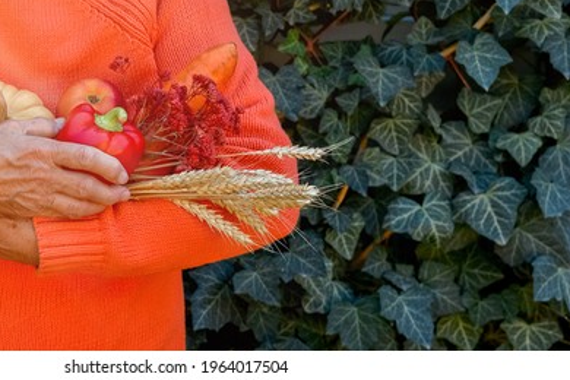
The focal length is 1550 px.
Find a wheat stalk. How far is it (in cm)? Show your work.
Position in the image: (291, 151)
Endpoints: (218, 155), (352, 139)
Apparent span = √((352 - 218)² + (155 - 139)²) = 135 px
Actual span ≈ 12.6 cm
Distance from the camera = focal length · actual span / apparent span = 1550 · 12.6 / 135 = 144.7 cm
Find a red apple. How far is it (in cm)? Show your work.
Position in the image: (89, 95)
Endpoints: (56, 104), (119, 92)
Apparent span = √((119 - 56)² + (104 - 92)²) = 64 px
Actual span ≈ 6.0 cm
Distance from the camera = focal length · actual span / apparent span = 1550 · 6.0 / 64 = 145.3 cm
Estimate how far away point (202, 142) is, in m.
1.422
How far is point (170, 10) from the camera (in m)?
1.554
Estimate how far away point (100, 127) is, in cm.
140.6
